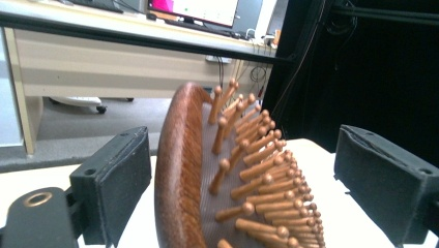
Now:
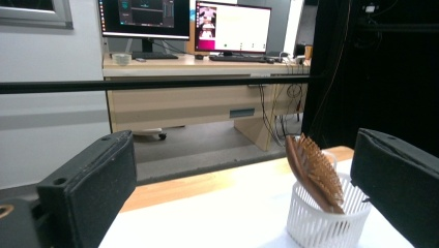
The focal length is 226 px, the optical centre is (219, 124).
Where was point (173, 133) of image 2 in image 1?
[115, 107]
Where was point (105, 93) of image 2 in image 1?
[2, 36]
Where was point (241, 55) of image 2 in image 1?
[204, 25]
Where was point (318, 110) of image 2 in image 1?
[280, 97]
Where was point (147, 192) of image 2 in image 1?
out of view
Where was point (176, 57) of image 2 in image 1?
[121, 11]
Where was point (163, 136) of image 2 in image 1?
[101, 110]
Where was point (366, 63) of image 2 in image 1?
[336, 52]
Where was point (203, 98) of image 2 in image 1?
[150, 67]
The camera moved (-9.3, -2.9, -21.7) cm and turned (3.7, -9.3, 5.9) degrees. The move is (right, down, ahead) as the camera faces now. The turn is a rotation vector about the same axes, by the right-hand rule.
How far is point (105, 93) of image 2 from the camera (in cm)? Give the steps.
In image 1: (2, 36)
Lens distortion: small
With the camera's turn undone = (2, 36) rotated by (-3.7, 9.3, -5.9) degrees = (61, 80)
Shift in x = 61 - 105 = -44 px
Pixels from centre = 61 - 219 = -158 px
Depth = (focal length * move right - pixels from centre * move ahead) / shift = (226 * (-9.3) - (-158) * (-21.7)) / (-44) = (-2101.8 - 3428.6) / (-44) = -5530.4 / (-44) = 125.7 cm
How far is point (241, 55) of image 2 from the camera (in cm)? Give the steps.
In image 1: (204, 25)
Lens distortion: small
With the camera's turn undone = (204, 25) rotated by (-3.7, 9.3, -5.9) degrees = (232, 42)
Shift in y = 42 - 55 = -13 px
Pixels from centre = 42 - 124 = -82 px
Depth = (focal length * move down - pixels from centre * move ahead) / shift = (226 * (-2.9) - (-82) * (-21.7)) / (-13) = (-655.4 - 1779.4) / (-13) = -2434.8 / (-13) = 187.3 cm
